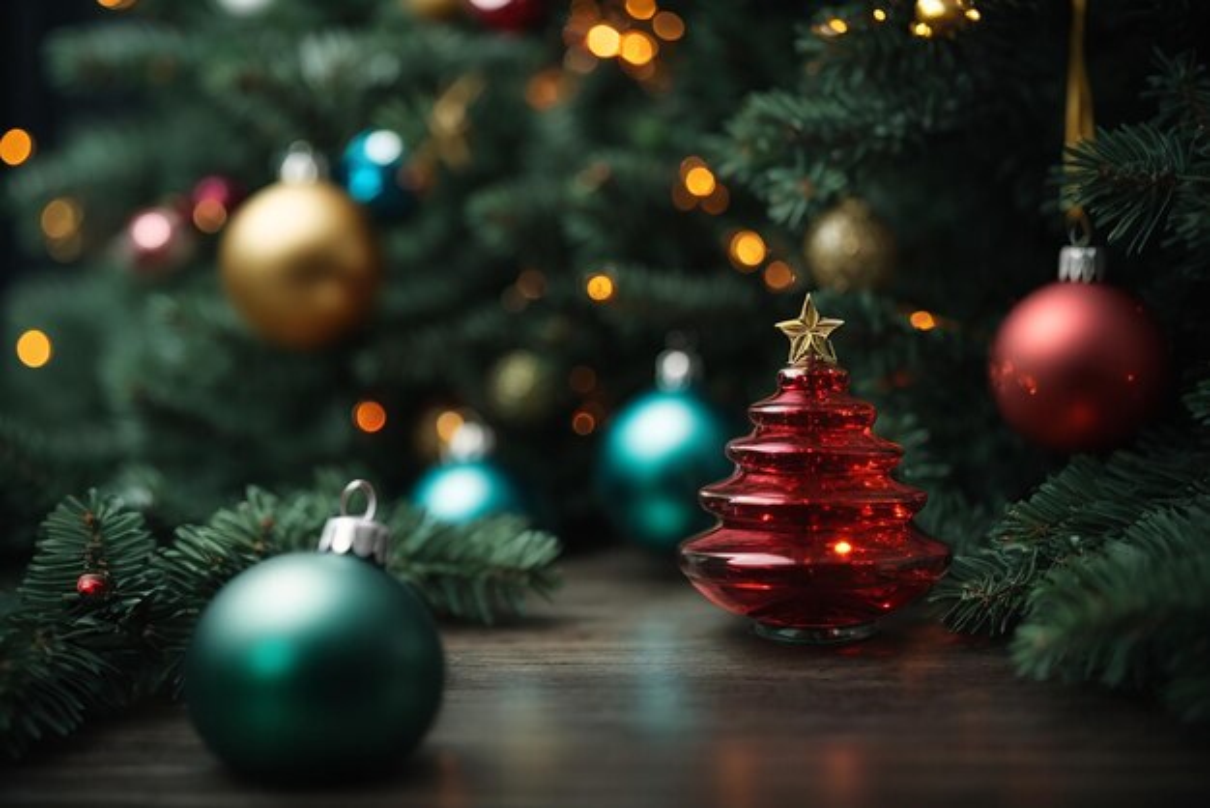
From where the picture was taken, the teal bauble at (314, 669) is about 0.47 metres away.
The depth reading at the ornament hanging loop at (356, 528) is 0.51 metres.
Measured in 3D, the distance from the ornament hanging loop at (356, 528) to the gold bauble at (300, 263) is 0.25 metres.
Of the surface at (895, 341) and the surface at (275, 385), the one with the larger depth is the surface at (275, 385).
